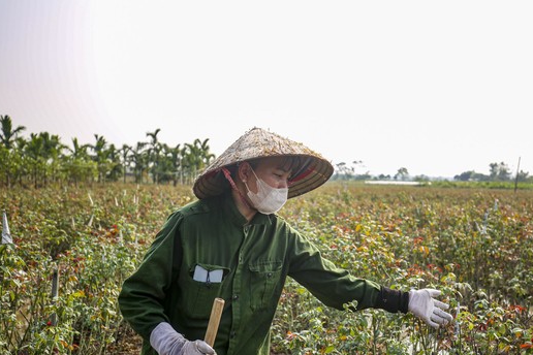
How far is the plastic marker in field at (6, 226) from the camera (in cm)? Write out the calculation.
Edge pixels: (5, 211), (5, 244)
Real span ≈ 28.1 cm
Span in the image = 244 − 211 = 33 px
Focal length ≈ 430 px
Depth = focal length × real span / span in the image = 430 × 28.1 / 33 = 366.2 cm
